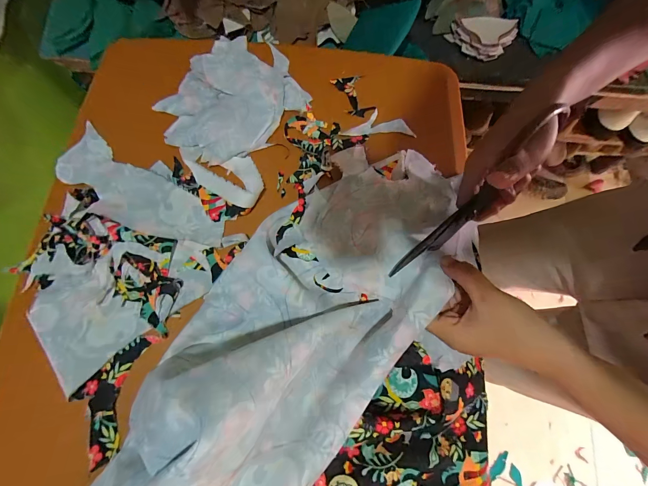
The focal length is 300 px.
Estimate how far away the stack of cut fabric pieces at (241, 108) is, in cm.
37.7
